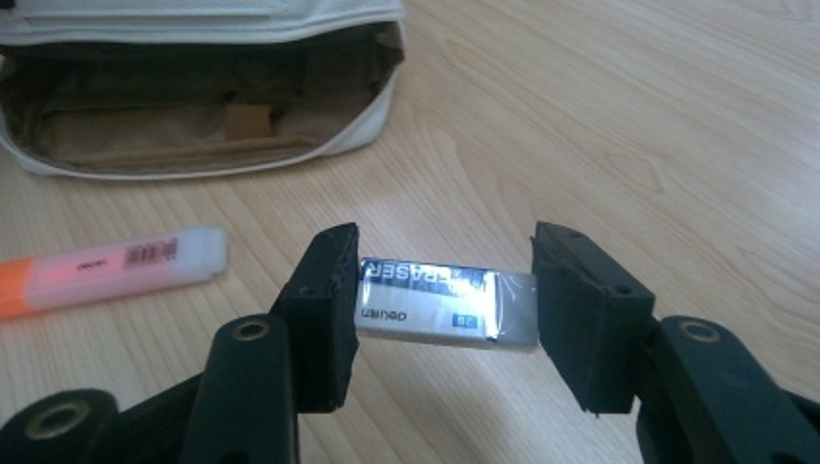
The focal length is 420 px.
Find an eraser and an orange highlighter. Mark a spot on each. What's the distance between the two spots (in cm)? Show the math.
Eraser: pixel (445, 302), depth ≈ 8.4 cm
Orange highlighter: pixel (105, 267), depth ≈ 17.8 cm
Gap across the image ≈ 13.7 cm
Depth gap = 17.8 - 8.4 = 9.4 cm
Total distance = sqrt(gap across the image^2 + depth gap^2) = sqrt(13.7^2 + 9.4^2) = 16.6 cm
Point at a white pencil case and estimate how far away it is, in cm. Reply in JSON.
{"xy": [192, 95], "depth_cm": 24.7}
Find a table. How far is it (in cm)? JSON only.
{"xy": [617, 124], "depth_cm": 21.7}
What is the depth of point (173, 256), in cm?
17.9
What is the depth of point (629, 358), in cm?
7.0
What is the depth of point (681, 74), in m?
0.233
